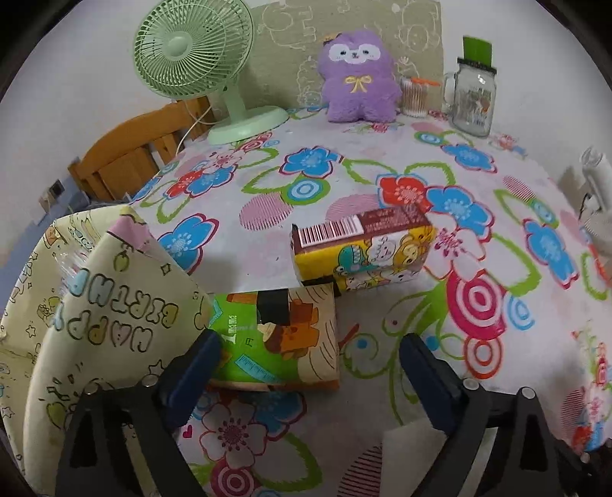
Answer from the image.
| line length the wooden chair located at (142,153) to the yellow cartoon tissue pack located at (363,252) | 834 mm |
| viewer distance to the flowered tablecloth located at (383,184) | 214 mm |
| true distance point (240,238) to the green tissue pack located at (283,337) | 115 mm |
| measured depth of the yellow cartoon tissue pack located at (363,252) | 112 mm |
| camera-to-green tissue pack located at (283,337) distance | 109 mm |
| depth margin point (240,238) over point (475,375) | 97 mm |
